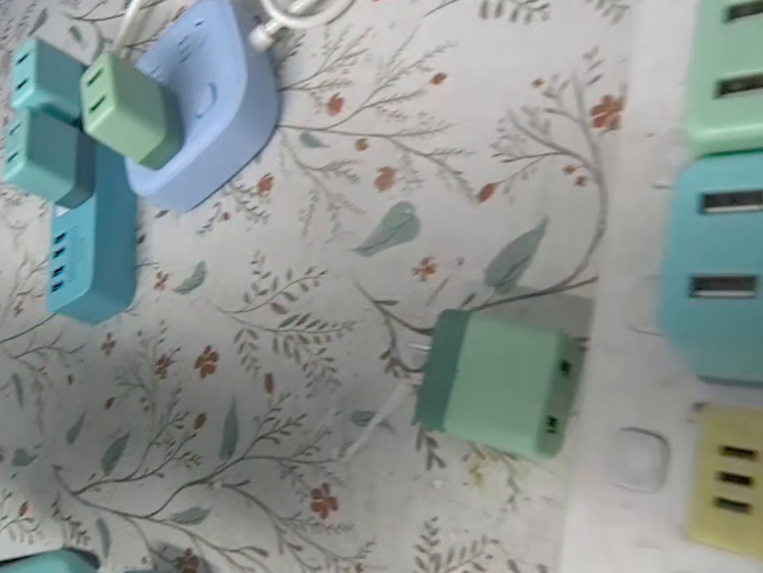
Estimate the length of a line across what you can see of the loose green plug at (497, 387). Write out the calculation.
Physical size: about 4.1 cm
Edge pixels: (482, 445), (516, 318)
Size in pixels = sqrt((516 - 482)^2 + (445 - 318)^2) = 131 px
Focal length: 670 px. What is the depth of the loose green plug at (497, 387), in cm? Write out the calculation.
Depth = focal length * physical size / size in pixels = 670 * 4.1 / 131 = 21.0 cm
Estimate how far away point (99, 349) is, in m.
0.422
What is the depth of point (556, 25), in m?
0.267
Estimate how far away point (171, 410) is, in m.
0.365
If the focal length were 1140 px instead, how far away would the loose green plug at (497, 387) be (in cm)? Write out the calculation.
Depth = focal length * physical size / size in pixels = 1140 * 4.1 / 131 = 35.7 cm
